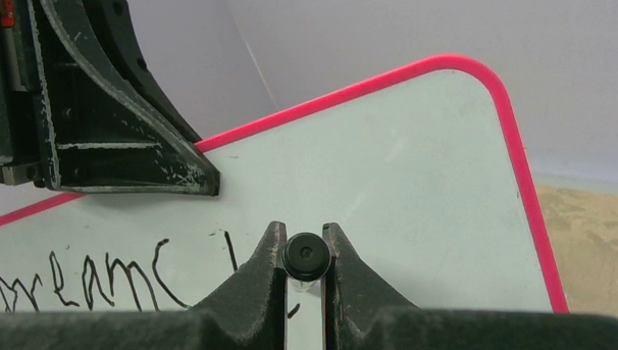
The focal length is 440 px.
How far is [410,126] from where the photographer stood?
18.9 centimetres

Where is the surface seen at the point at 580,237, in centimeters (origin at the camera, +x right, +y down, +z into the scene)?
(26.2, 6.0, 42.1)

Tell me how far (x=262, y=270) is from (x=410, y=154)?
0.11 meters

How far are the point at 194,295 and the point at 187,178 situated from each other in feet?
0.22

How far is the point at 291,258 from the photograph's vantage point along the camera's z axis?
0.348ft

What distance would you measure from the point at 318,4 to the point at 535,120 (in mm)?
337

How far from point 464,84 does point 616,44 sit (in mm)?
335

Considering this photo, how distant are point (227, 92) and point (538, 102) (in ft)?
1.69

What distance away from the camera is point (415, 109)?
0.19 m

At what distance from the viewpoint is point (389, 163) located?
19.5 cm

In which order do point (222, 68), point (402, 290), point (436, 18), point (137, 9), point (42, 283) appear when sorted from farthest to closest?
point (222, 68)
point (137, 9)
point (436, 18)
point (42, 283)
point (402, 290)

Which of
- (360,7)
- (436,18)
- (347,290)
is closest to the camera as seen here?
(347,290)

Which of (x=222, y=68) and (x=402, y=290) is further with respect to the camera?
(x=222, y=68)

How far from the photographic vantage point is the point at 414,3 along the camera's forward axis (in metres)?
0.54

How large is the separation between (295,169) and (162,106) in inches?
3.20

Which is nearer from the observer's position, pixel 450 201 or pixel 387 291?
pixel 387 291

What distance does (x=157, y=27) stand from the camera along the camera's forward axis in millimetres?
715

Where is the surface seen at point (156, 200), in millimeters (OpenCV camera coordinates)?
(-82, 14, 237)

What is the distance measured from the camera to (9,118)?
0.21m

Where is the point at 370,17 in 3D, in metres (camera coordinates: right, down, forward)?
(0.082, -0.209, 0.593)

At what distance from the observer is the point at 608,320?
3.5 cm

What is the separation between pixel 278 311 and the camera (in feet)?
0.30

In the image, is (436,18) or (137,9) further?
(137,9)
